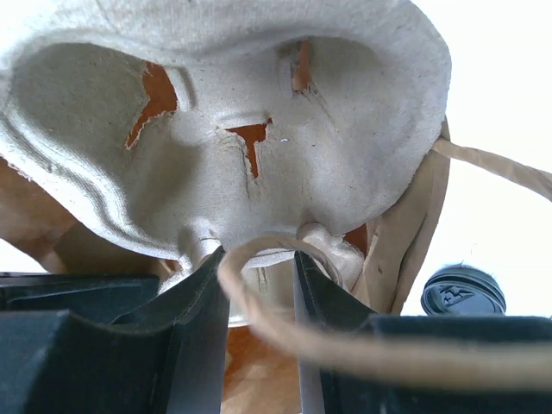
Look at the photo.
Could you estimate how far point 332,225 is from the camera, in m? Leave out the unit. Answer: 0.137
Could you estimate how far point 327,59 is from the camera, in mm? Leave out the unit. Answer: 103
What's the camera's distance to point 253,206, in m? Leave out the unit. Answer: 0.132
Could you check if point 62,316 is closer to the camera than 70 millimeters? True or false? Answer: true
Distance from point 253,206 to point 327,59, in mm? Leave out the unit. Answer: 59
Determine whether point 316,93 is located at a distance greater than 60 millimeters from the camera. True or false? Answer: true
